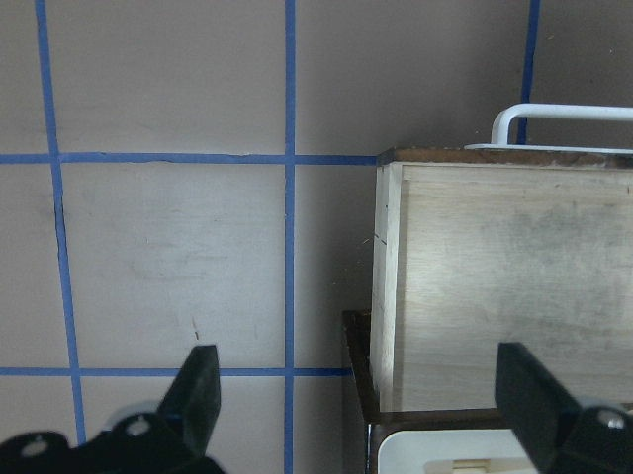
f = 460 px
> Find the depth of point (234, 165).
~18.7 in
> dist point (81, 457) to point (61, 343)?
~18.8 in
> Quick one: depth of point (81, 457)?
~3.8 in
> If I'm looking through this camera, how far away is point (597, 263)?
~14.9 in
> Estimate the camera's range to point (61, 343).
~19.9 in
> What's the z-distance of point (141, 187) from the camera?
~18.8 in
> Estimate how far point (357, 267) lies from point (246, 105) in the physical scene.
~8.0 in
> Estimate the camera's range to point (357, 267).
~19.6 in
